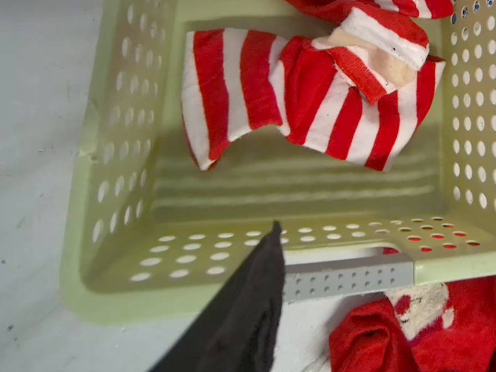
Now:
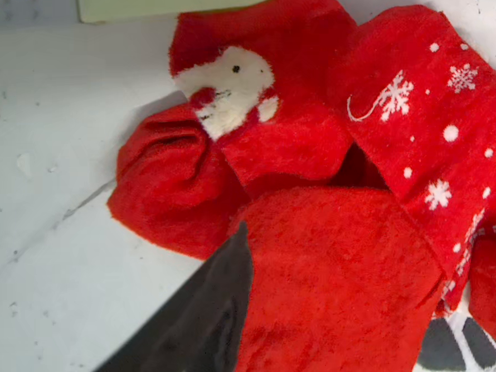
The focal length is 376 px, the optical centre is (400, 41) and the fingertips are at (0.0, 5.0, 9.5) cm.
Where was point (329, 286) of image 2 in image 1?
out of view
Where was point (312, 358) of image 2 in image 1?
out of view
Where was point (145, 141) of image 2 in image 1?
[354, 333]
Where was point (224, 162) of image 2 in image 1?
[410, 357]
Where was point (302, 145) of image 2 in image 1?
[466, 348]
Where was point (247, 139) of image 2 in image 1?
[430, 340]
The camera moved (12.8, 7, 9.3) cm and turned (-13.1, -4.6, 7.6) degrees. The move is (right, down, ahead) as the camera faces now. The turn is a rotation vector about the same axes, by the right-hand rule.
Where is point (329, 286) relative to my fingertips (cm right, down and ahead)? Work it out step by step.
Match in image 1: out of view, so can't triangulate
Depth ≈ 15.9 cm
Right of the camera ≈ -3.0 cm
Down from the camera ≈ 9.7 cm
From the fingertips = (right, down, depth) - fingertips = (-3.0, 9.7, 15.9) - (0.0, 5.0, 9.5) = (-3.0, 4.7, 6.4) cm
Between the fingers? no
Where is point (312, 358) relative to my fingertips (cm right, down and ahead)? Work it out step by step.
Match in image 1: out of view, so can't triangulate
Depth ≈ 15.7 cm
Right of the camera ≈ -3.6 cm
Down from the camera ≈ 12.4 cm
From the fingertips = (right, down, depth) - fingertips = (-3.6, 12.4, 15.7) - (0.0, 5.0, 9.5) = (-3.6, 7.4, 6.2) cm
Between the fingers? no
